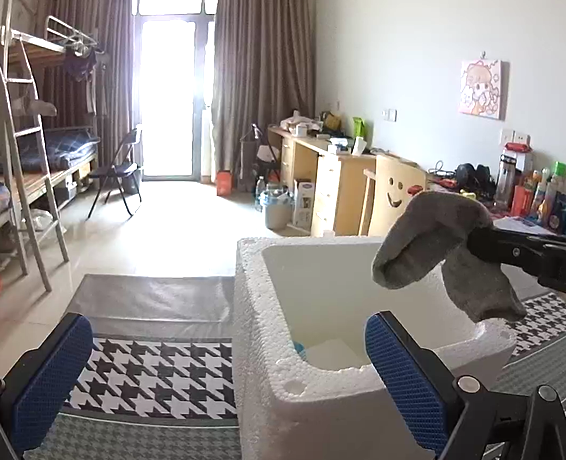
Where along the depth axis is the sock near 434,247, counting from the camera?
Somewhere near 0.19 metres.

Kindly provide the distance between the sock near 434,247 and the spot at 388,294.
~0.14 metres

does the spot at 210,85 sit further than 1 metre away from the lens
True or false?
True.

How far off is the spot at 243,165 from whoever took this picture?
It's roughly 3.31 metres from the lens.

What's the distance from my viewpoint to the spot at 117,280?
Looks like 0.47 metres.

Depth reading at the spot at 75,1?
2.52 metres or so.

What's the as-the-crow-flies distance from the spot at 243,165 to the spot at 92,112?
Roughly 1.67 metres in a straight line.

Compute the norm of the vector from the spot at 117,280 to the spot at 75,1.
Just about 3.95 metres.

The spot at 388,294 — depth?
The depth is 0.32 metres.

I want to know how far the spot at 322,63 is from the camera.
It's about 3.37 metres away.

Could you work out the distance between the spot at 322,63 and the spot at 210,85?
About 1.30 metres, straight-line.

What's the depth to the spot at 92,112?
It's 2.74 metres away.

